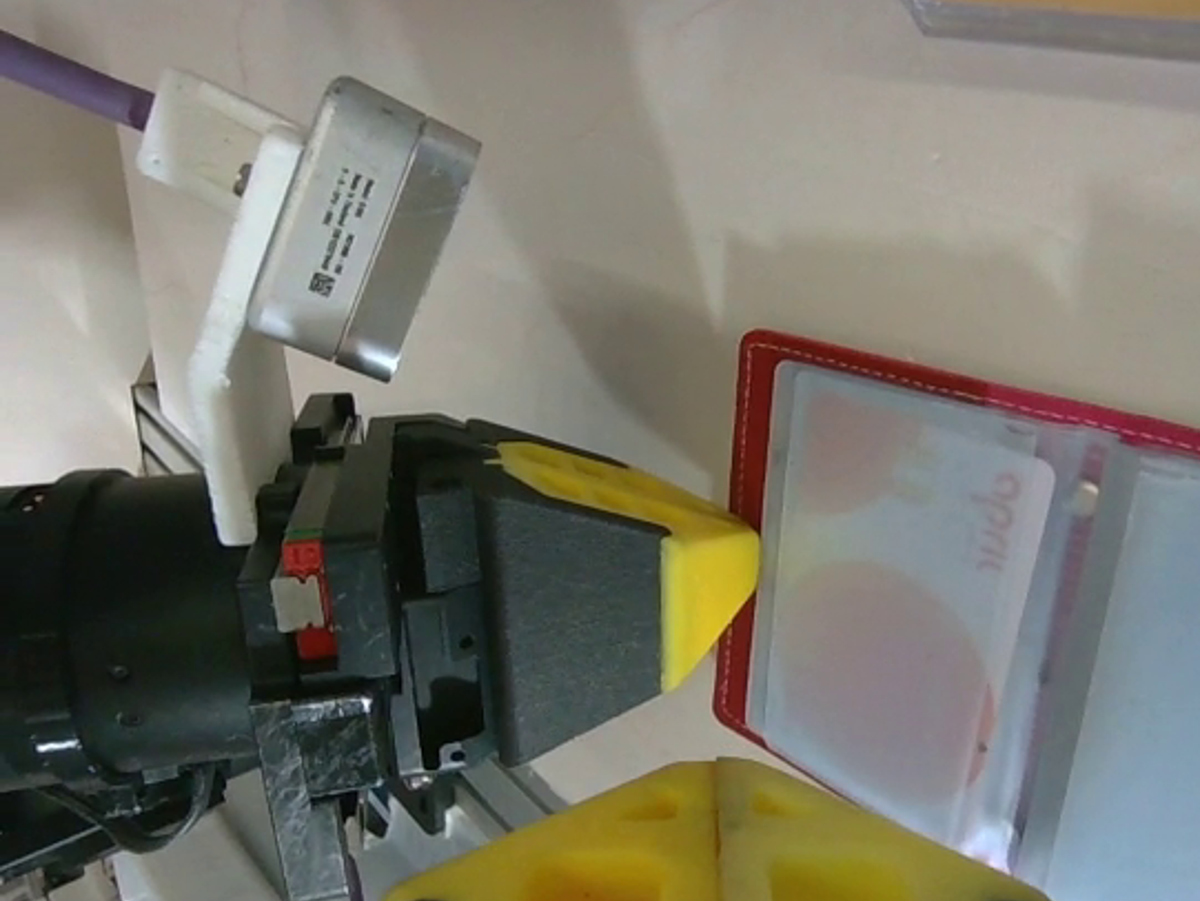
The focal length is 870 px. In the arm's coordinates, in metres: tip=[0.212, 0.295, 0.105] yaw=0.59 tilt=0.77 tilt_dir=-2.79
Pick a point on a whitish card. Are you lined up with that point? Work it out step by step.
Whitish card: pixel (899, 618)
Spot straight below the gripper: (1050, 585)
Error right in the picture ≈ -0.029 m
Error up in the picture ≈ -0.016 m
Picture right, in the arm's axes = (cos(yaw), sin(yaw)) = (cos(0.59), sin(0.59)) = (0.831, 0.556)
Picture up, in the arm's axes = (-sin(yaw), cos(yaw)) = (-0.556, 0.831)
Move = error right * picture right + error up * picture up = -0.029 * (0.831, 0.556) + (-0.016) * (-0.556, 0.831) = (-0.015, -0.029) m
Goal = tip + move = (0.212, 0.295) + (-0.015, -0.029) = (0.197, 0.266) m
Length of the move = sqrt((-0.015)^2 + (-0.029)^2) = 0.033 m
Lined up (within 0.02 m)? 0.033 >= 0.02, so no
